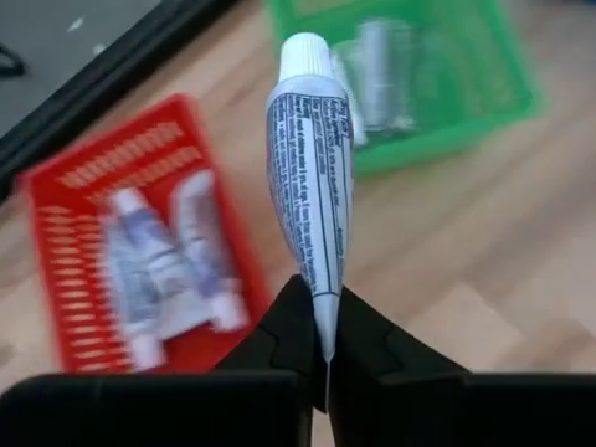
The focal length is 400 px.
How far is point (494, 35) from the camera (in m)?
0.200
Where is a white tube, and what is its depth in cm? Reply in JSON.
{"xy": [309, 186], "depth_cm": 9.2}
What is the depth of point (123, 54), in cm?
28.7
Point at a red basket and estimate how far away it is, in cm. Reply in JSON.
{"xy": [90, 198], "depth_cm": 25.6}
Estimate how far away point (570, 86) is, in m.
0.237
